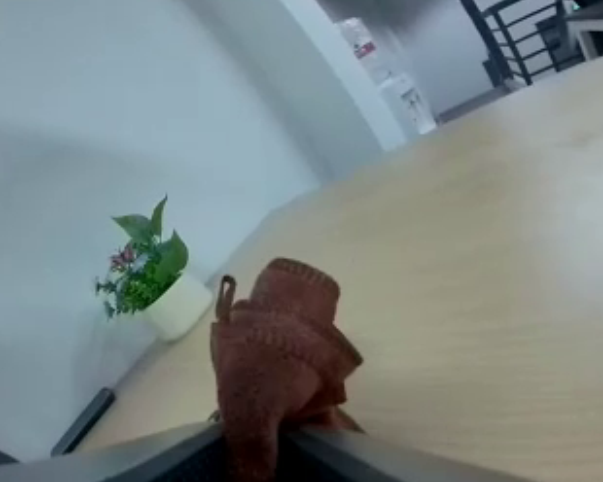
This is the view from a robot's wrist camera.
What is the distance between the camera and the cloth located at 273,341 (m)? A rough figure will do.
Around 0.09 m.
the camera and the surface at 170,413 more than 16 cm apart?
Yes.
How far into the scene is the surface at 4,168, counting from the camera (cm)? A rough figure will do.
Around 40 cm.
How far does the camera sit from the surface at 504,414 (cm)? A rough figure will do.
Around 12 cm.
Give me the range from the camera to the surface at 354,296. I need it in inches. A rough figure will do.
Around 11 in.
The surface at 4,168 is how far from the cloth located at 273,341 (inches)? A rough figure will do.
Around 26 in.
